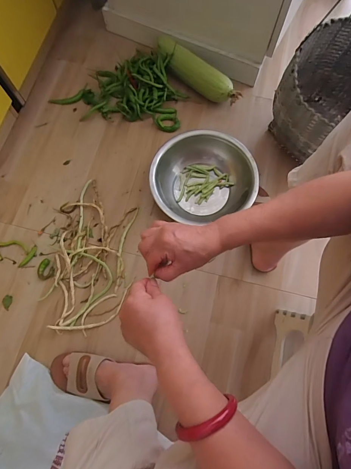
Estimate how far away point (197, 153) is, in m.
0.727
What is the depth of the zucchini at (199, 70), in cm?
87.5
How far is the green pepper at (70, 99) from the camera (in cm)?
92.0
